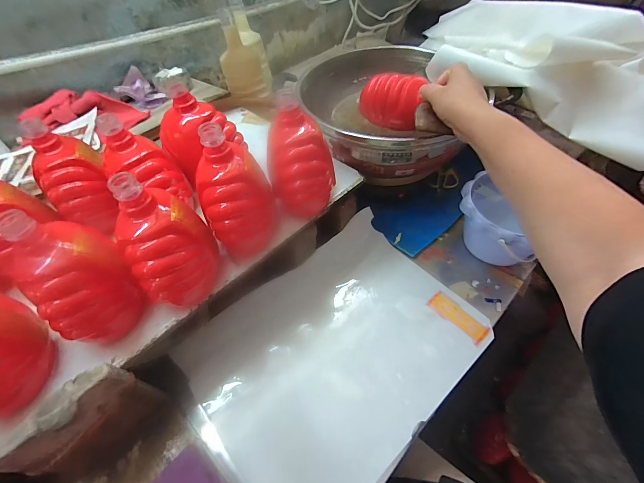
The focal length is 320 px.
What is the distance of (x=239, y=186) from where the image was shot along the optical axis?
1.228 feet

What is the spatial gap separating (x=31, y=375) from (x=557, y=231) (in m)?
0.55

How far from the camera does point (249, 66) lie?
66.5 cm

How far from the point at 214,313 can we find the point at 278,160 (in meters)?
0.26

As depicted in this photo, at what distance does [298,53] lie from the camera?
1.04 metres

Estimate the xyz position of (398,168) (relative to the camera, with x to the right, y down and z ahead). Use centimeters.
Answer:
(12.3, -11.7, 51.1)

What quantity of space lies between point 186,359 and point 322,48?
42.68 inches

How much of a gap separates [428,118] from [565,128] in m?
0.28

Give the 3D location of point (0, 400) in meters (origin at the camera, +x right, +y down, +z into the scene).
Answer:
(-0.317, 0.157, 0.312)

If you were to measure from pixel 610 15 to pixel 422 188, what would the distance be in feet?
1.39

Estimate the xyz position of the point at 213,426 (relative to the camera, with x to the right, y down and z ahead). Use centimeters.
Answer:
(-14.6, 24.9, 42.7)

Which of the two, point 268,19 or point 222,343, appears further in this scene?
point 268,19

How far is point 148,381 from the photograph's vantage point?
0.44m

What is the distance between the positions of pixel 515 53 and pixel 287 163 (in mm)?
460

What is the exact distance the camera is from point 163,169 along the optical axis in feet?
1.40

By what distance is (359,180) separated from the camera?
503mm

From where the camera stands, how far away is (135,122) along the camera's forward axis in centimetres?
64.6

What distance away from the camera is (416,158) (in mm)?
490

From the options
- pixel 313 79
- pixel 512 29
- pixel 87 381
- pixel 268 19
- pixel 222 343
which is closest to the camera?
pixel 87 381

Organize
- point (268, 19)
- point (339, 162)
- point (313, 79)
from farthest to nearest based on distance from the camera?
point (268, 19) → point (313, 79) → point (339, 162)

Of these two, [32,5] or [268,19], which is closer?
[32,5]

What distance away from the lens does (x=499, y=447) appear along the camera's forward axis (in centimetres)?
71.1

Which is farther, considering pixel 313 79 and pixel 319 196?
pixel 313 79
